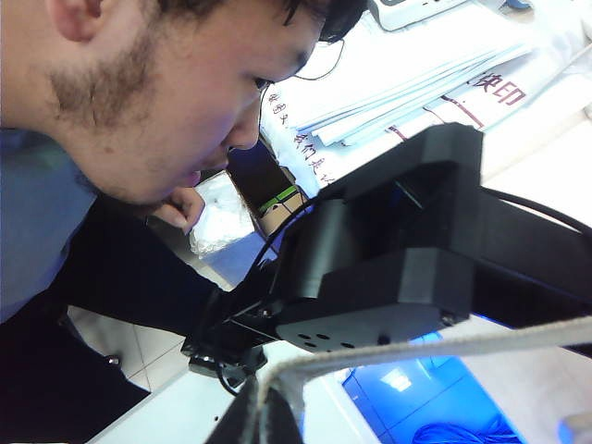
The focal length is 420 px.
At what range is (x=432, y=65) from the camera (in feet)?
1.980

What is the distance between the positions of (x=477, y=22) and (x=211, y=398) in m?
0.637

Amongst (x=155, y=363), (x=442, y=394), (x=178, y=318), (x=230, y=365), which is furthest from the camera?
(x=155, y=363)

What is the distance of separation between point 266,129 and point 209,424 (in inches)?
18.98

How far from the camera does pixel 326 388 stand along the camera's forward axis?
49.2 cm

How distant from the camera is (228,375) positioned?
0.502 metres

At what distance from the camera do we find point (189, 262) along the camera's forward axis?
5.423 ft

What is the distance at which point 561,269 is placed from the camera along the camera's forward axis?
0.163 m

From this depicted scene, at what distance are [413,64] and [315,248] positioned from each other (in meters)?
0.499

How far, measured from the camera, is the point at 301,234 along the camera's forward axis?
0.234 metres

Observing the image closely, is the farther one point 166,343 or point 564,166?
point 166,343

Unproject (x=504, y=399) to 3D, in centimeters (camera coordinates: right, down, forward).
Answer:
(20.6, 18.1, 42.7)

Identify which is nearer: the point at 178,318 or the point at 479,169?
the point at 479,169

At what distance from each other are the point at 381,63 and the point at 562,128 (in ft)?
0.876

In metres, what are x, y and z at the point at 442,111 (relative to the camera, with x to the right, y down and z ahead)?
(0.206, -0.159, 0.614)

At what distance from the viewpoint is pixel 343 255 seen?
0.204 meters

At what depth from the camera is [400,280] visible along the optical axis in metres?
0.147
